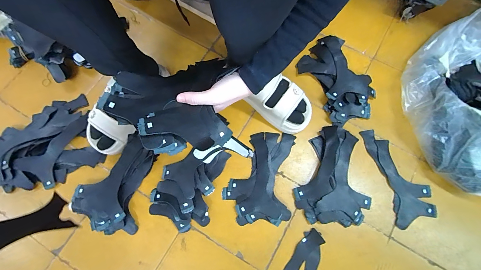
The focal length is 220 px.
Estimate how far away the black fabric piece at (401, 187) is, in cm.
50.6
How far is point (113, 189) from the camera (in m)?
0.478
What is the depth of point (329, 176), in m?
0.489
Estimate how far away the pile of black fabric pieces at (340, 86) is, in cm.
55.8
